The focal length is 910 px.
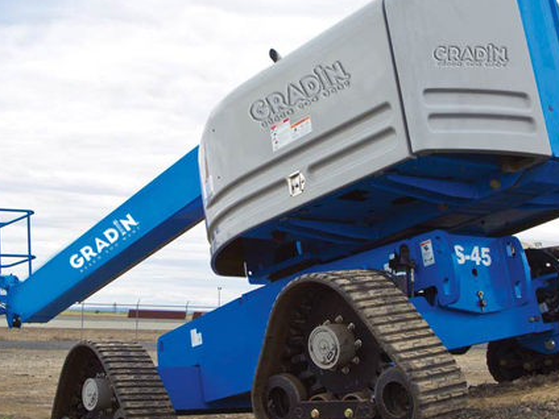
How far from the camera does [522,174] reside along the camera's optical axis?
527cm

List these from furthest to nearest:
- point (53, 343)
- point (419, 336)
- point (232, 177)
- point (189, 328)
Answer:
point (53, 343) > point (189, 328) > point (232, 177) > point (419, 336)

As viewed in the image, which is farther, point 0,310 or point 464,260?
point 0,310

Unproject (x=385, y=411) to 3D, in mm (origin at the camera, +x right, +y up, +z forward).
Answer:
(566, -1082, 4899)

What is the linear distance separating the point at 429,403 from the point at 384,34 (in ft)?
6.53

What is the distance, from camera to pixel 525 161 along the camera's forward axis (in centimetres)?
513

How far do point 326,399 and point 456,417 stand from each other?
2.80 ft

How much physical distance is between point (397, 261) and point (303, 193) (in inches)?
29.5

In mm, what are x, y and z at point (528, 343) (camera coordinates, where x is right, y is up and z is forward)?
(1917, -1034, 7140)

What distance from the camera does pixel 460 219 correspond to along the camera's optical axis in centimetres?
603

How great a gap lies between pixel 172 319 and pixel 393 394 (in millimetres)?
45829

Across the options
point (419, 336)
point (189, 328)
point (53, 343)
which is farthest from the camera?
point (53, 343)

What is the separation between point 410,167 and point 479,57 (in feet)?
2.34

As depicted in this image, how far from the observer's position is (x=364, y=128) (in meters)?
5.13

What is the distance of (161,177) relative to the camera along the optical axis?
7.54 m

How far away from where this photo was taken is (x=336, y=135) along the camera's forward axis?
5290 millimetres

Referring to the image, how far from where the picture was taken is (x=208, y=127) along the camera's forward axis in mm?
6385

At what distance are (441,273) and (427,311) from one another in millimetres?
247

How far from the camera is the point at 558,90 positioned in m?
5.31

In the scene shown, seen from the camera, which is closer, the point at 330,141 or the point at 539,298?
the point at 330,141

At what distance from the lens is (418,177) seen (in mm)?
5211

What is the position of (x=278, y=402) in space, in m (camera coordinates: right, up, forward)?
(-0.01, -1.22, 5.74)

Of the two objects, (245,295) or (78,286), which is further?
(78,286)
